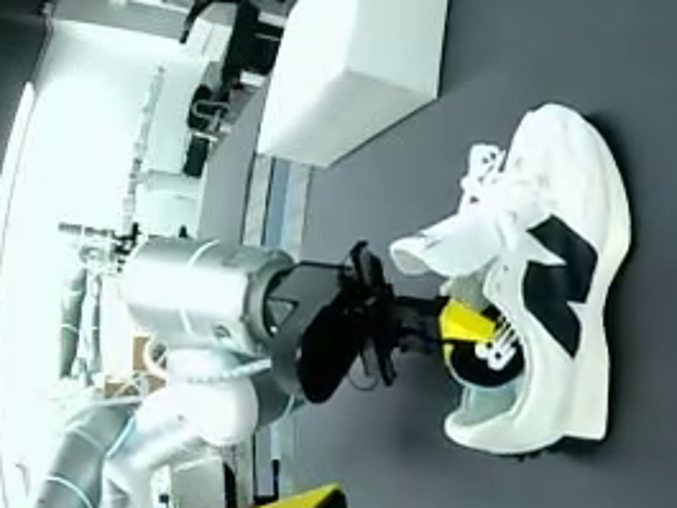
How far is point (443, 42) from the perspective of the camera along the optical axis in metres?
0.696

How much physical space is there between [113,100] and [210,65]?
3.856 ft

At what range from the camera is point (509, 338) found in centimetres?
37.2

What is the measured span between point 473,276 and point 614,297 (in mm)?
117

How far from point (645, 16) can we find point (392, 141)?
0.442 m

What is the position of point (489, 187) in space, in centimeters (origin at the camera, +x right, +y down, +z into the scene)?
(11.7, -5.3, 40.9)

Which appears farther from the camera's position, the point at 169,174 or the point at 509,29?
the point at 169,174

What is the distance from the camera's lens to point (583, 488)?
0.378m

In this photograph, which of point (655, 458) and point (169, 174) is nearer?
point (655, 458)

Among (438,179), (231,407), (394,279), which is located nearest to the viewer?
(231,407)

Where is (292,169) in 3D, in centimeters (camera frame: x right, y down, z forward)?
(-11.4, -19.3, 125.0)

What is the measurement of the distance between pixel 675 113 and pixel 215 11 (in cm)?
384.7

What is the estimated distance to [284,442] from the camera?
1.104 metres

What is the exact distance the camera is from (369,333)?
1.384ft

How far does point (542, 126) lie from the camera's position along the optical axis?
41.2cm

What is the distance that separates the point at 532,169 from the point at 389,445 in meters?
0.437

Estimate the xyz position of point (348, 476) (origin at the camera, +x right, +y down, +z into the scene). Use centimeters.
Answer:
(0.0, 34.2, 79.6)

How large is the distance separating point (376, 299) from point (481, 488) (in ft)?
0.820

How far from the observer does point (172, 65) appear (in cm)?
451.5

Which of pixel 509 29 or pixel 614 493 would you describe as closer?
pixel 614 493

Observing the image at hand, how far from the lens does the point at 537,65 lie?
1.666 ft

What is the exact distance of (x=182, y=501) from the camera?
4.346 m

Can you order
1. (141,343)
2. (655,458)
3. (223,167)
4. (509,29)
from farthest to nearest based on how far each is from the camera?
(141,343) → (223,167) → (509,29) → (655,458)
